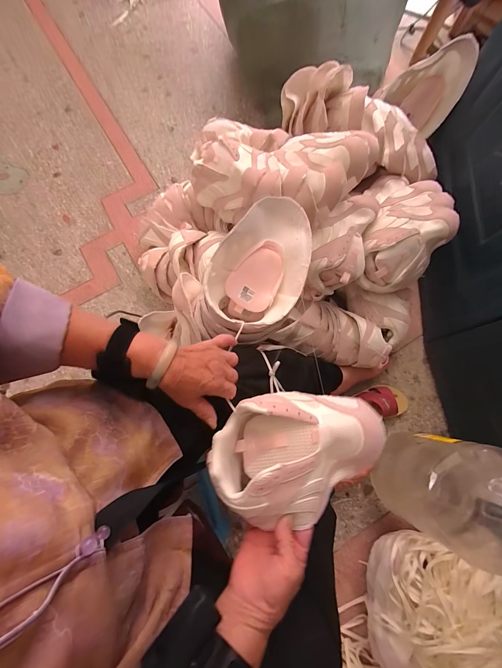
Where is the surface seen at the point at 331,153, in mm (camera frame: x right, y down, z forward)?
(160, -361, 575)

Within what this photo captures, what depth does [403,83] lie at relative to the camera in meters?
0.729

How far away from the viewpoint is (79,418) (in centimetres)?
30.6

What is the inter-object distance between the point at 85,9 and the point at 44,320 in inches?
58.08

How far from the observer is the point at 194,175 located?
662mm

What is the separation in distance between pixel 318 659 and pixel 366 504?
0.391 m

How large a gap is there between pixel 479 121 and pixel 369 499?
946 millimetres

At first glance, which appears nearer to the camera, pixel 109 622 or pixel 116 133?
pixel 109 622

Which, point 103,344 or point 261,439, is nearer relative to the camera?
point 103,344

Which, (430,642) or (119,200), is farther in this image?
(119,200)

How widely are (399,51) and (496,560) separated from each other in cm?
167.6

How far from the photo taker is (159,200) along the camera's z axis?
76.2cm

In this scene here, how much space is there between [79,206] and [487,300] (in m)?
1.128

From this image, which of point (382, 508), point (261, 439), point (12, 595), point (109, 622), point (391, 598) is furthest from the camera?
point (382, 508)

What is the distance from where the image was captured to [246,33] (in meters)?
0.859

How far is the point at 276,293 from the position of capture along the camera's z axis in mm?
505

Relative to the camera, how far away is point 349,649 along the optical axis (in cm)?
61.8

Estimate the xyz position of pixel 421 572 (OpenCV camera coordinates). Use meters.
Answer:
(0.314, 0.441, 0.495)

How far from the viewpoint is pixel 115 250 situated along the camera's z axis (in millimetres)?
864

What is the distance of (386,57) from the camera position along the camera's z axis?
831 millimetres

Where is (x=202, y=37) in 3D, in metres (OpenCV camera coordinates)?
(-0.180, -1.101, 1.087)

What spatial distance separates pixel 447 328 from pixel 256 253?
532mm

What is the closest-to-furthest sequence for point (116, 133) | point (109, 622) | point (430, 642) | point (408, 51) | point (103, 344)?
point (109, 622), point (103, 344), point (430, 642), point (116, 133), point (408, 51)
